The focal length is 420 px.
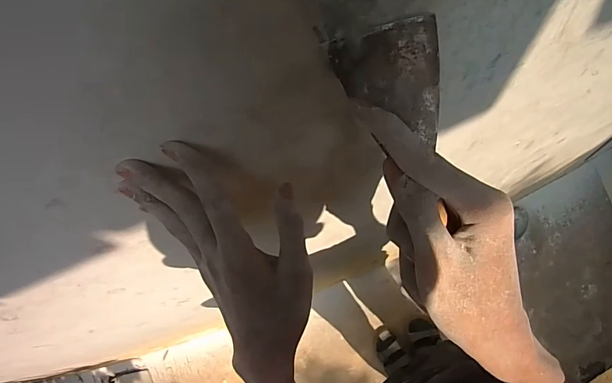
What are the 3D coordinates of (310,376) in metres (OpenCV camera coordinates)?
(0.018, 0.705, 1.499)

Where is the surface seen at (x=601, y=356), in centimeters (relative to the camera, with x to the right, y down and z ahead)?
(113.6, 62.9, 123.0)

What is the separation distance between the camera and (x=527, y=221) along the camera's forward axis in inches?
55.18

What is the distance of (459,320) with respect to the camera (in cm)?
19.5

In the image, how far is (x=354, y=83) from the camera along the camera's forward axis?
197 mm

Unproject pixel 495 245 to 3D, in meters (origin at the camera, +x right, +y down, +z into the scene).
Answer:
(0.092, 0.026, 0.189)

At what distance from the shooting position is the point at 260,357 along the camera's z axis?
0.892 feet

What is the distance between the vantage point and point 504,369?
8.03 inches

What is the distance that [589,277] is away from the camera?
133.4 centimetres

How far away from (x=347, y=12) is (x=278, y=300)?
0.182m

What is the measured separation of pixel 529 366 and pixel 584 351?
4.948 ft

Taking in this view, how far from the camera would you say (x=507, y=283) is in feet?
0.630

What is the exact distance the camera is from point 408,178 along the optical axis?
20.5 cm

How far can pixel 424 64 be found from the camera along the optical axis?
19.3cm
